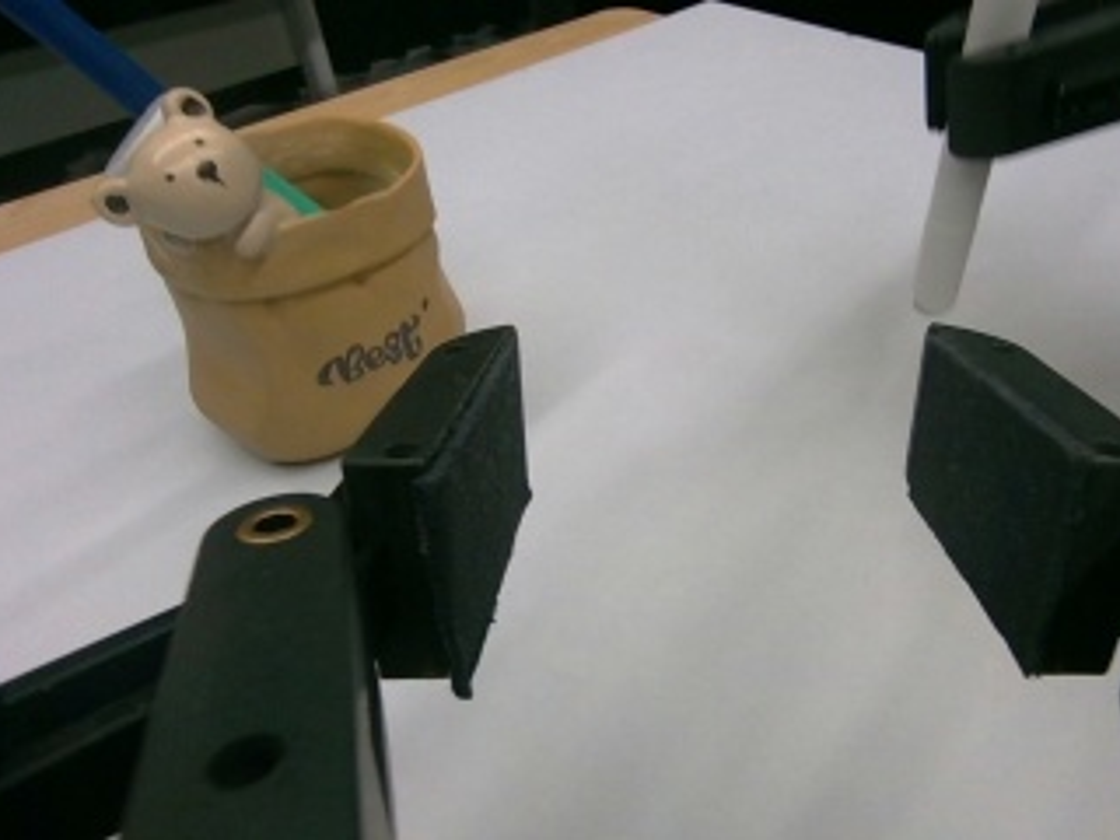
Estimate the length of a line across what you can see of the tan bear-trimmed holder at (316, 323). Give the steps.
Actual size ≈ 7.1 cm
Edges: (185, 326), (435, 246)
Apparent size = √((435 - 185)² + (326 - 246)²) = 262 px
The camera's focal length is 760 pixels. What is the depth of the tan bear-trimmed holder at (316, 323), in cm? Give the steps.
Depth = focal length × actual size / apparent size = 760 × 7.1 / 262 = 20.6 cm
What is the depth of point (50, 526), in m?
0.22
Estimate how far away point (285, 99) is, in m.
1.75
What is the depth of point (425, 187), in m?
0.22
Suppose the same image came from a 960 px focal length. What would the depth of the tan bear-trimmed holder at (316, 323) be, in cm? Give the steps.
Depth = focal length × actual size / apparent size = 960 × 7.1 / 262 = 26.0 cm
